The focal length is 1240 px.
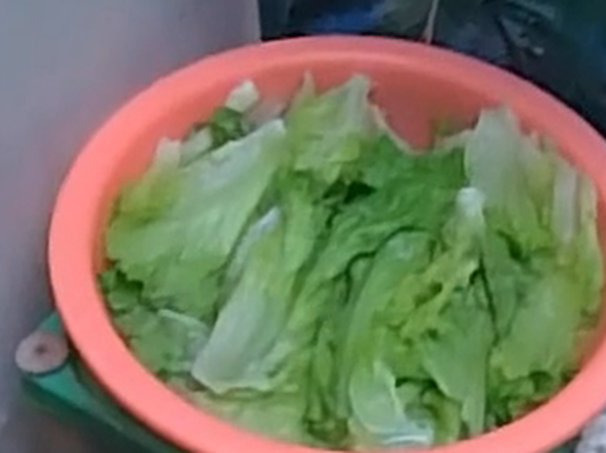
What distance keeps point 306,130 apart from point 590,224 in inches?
7.05

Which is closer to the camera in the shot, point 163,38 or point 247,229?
point 247,229

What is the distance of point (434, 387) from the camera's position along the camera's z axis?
24.94 inches

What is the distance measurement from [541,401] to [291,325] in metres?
0.142

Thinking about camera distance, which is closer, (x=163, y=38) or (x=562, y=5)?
(x=562, y=5)

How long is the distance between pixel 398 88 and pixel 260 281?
6.94 inches

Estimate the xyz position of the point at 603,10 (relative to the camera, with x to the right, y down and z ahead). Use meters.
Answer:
(0.174, -0.125, 0.715)

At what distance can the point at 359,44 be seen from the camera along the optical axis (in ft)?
2.635

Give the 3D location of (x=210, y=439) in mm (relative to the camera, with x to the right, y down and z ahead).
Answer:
(-45, 103, 595)

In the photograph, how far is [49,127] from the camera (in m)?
0.721

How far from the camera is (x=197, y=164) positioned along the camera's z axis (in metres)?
0.744

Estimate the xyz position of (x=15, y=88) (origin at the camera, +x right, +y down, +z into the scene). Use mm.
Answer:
(-159, -76, 686)

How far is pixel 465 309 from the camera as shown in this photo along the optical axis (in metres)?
0.674

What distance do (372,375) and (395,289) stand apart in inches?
2.34

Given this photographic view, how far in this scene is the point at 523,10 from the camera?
0.744m

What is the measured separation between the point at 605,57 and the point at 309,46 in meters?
0.187

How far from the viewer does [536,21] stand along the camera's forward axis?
29.39 inches

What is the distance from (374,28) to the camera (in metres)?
0.817

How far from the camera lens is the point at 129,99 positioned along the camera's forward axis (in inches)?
29.74

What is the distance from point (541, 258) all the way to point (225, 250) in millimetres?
180

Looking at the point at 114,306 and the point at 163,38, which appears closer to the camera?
the point at 114,306
